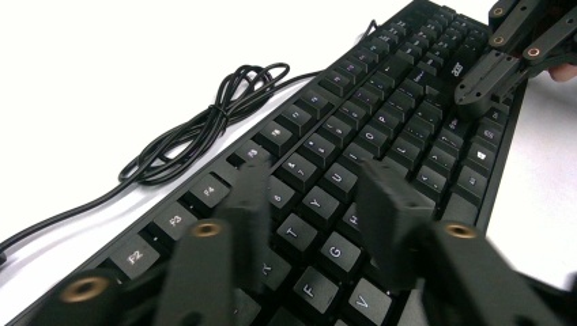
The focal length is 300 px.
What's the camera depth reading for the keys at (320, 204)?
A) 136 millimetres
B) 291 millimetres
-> A)
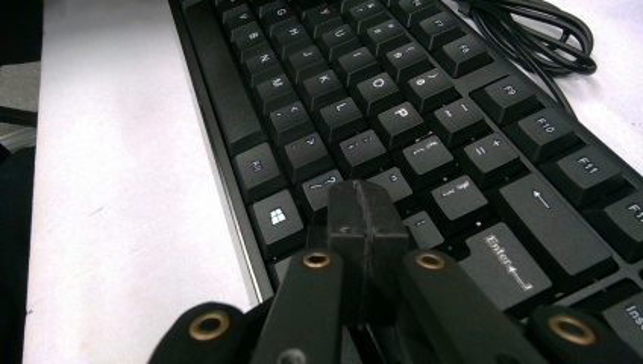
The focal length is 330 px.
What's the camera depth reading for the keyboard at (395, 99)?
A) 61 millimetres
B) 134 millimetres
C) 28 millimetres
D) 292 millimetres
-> B)
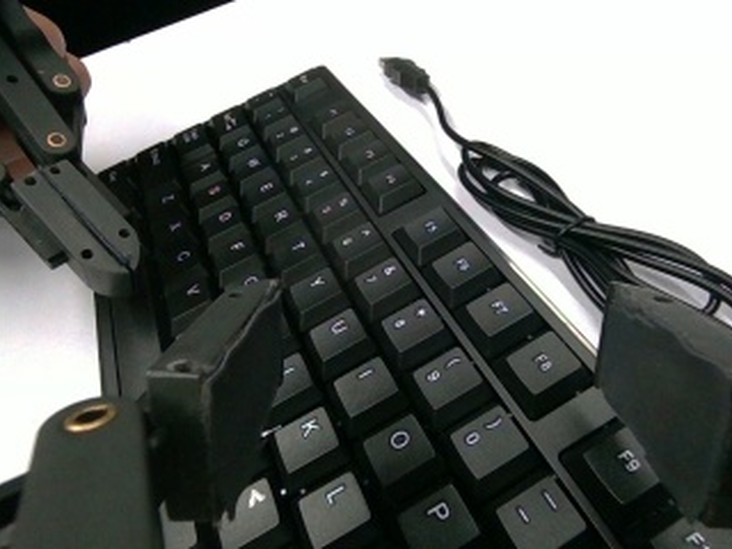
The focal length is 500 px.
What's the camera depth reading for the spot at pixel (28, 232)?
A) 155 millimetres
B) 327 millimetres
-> A)
